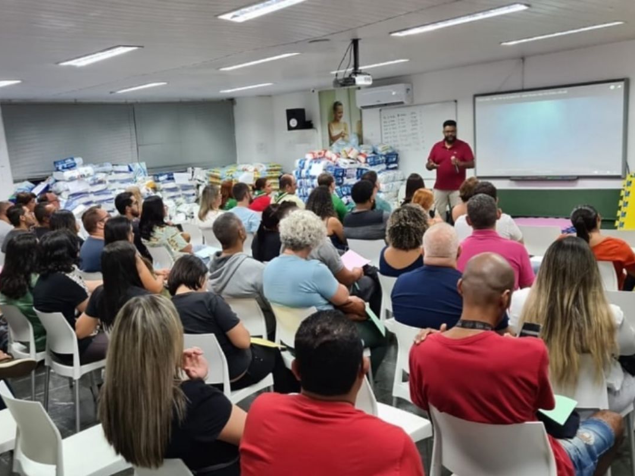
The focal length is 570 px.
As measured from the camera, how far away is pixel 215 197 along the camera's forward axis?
6.46 meters

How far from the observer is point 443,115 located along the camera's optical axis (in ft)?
31.9

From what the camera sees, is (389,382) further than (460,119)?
No

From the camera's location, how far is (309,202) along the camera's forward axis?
16.8 feet

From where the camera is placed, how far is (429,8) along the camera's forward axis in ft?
14.9

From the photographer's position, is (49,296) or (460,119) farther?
(460,119)

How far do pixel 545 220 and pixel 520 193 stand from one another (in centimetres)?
62

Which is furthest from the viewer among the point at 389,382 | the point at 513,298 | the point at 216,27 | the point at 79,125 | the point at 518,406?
the point at 79,125

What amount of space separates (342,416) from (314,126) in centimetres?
1105

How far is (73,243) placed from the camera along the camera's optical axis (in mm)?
3535

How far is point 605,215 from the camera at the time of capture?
26.3ft

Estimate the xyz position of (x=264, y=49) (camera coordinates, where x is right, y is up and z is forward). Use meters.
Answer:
(-0.57, 2.02, 6.13)

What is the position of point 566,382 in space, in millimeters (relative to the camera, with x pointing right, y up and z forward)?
(975, -568, 2218)

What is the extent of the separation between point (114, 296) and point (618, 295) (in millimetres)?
2617

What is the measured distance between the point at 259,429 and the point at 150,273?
7.85 ft

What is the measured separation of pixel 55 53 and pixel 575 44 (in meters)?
6.27

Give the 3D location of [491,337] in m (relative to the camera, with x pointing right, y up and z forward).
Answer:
(0.53, -0.30, 1.73)

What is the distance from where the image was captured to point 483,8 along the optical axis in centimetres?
472

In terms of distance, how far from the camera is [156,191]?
35.9ft

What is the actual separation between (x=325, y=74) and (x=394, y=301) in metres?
6.81

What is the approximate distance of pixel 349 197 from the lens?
10.2 metres

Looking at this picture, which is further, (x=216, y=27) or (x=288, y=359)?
(x=216, y=27)

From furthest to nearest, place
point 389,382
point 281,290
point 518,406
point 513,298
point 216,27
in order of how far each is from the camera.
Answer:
point 216,27, point 389,382, point 281,290, point 513,298, point 518,406
